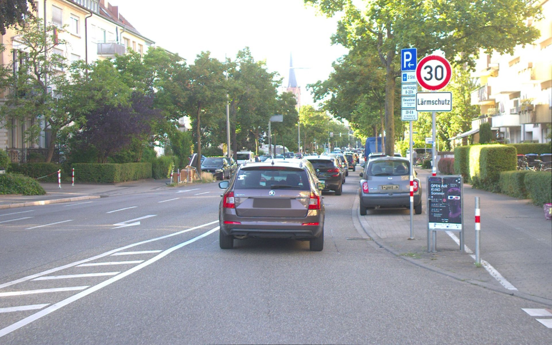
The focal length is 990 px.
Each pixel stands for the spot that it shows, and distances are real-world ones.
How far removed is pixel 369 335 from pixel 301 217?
21.3ft

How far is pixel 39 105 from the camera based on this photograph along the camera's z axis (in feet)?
170

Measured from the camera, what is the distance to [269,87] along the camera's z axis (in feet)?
262

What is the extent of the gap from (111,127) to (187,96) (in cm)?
739

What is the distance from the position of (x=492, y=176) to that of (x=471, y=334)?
95.8ft

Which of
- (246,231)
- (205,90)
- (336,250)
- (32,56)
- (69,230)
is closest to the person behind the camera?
(246,231)

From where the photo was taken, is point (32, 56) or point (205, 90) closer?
point (32, 56)

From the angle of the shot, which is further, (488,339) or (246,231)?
(246,231)

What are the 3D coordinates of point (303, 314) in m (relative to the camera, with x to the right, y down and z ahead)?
(0.29, 1.43, 9.75)

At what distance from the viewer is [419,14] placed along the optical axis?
90.3ft

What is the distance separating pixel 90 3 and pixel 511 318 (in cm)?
6955

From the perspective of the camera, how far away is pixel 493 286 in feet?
41.1

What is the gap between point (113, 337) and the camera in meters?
8.46

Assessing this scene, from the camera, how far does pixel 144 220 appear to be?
2377cm

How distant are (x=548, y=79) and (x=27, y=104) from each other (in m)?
33.5

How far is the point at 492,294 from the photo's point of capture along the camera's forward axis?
11.7 metres

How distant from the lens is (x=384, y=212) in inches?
1060

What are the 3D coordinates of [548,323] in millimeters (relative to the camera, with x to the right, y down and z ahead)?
(2685, 1500, 9645)

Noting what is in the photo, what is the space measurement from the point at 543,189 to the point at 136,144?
29.6 metres

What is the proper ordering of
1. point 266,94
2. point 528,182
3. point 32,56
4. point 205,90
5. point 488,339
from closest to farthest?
point 488,339 → point 528,182 → point 32,56 → point 205,90 → point 266,94

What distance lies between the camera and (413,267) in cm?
1452

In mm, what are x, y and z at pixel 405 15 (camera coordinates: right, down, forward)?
(3752, -4350, 28049)

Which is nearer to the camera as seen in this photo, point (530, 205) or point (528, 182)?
point (530, 205)
